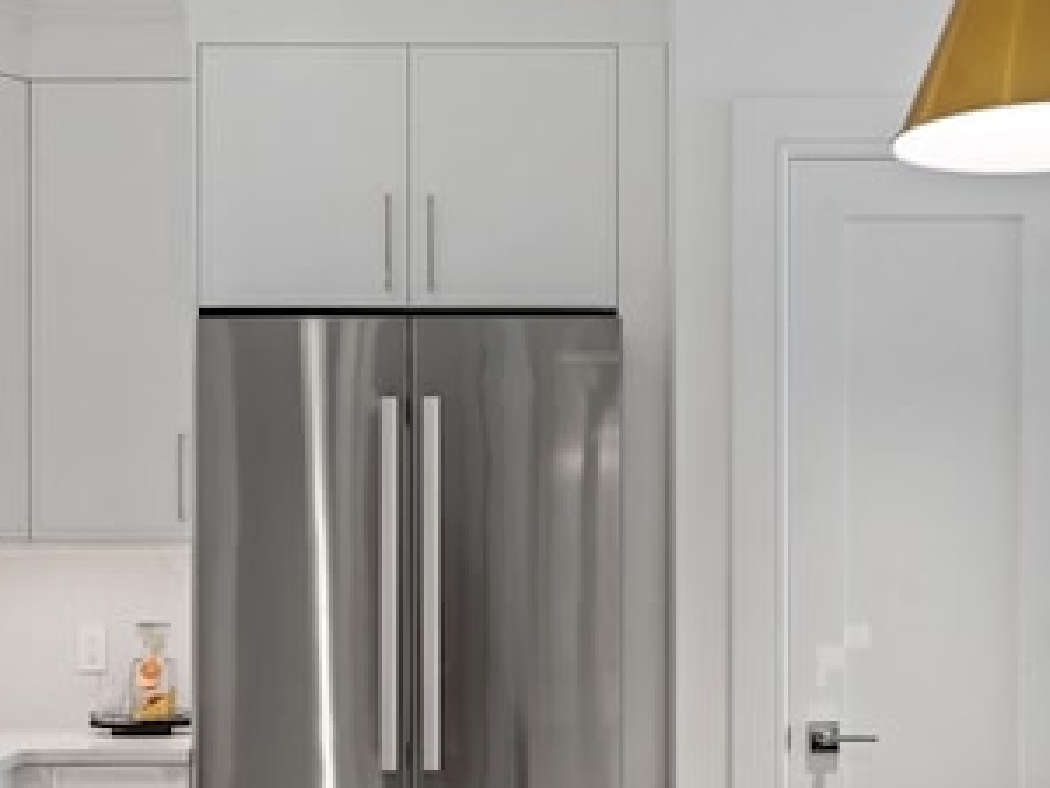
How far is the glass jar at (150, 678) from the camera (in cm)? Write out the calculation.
Edges: (153, 621), (153, 721)
Physical size ≈ 23.8 cm
Apparent size = 721 - 621 = 100 px
Focal length ≈ 1790 px
Distance = focal length · physical size / apparent size = 1790 · 23.8 / 100 = 426.0 cm
